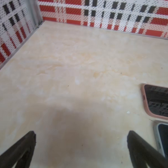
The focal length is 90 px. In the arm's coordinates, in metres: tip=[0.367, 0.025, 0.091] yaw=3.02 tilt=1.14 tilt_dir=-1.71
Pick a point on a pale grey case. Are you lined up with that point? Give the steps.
Pale grey case: at (155, 135)
Going straight down, the gripper lands at: (79, 148)
Offset right in the picture ~ 0.139 m
Offset up in the picture ~ 0.017 m
Picture right, in the arm's axes = (cos(yaw), sin(yaw)) = (cos(3.02), sin(3.02)) = (-0.993, 0.121)
Picture up, in the arm's axes = (-sin(yaw), cos(yaw)) = (-0.121, -0.993)
Move = offset right * picture right + offset up * picture up = 0.139 * (-0.993, 0.121) + 0.017 * (-0.121, -0.993) = (-0.140, 0.000) m
New position = tip + move = (0.367, 0.025) + (-0.140, 0.000) = (0.227, 0.025) m
Length of the move = sqrt((-0.140)**2 + 0.000**2) = 0.140 m
Lined up (within 0.02 m)? 0.140 >= 0.02, so no
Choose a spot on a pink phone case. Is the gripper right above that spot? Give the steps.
Pink phone case: at (145, 100)
Going straight down, the gripper lands at: (79, 148)
Offset right in the picture ~ 0.143 m
Offset up in the picture ~ 0.080 m
Picture right, in the arm's axes = (cos(yaw), sin(yaw)) = (cos(3.02), sin(3.02)) = (-0.993, 0.121)
Picture up, in the arm's axes = (-sin(yaw), cos(yaw)) = (-0.121, -0.993)
Move = offset right * picture right + offset up * picture up = 0.143 * (-0.993, 0.121) + 0.080 * (-0.121, -0.993) = (-0.152, -0.062) m
New position = tip + move = (0.367, 0.025) + (-0.152, -0.062) = (0.215, -0.037) m
Length of the move = sqrt((-0.152)**2 + (-0.062)**2) = 0.164 m
Lined up (within 0.02 m)? 0.164 >= 0.02, so no
